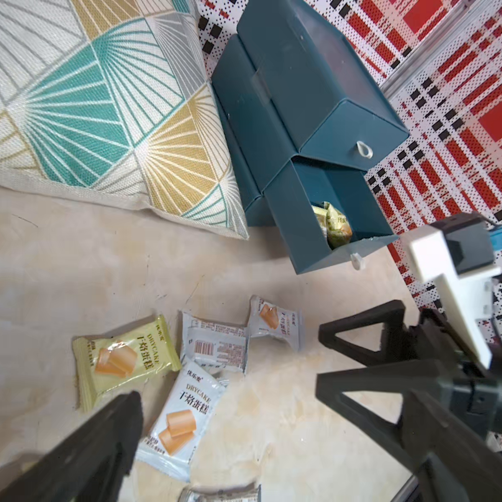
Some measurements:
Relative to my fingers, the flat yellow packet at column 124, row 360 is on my left.
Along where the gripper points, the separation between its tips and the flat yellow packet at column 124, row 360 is 0.114 m.
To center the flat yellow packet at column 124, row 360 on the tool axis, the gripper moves 0.126 m to the left and 0.103 m down.
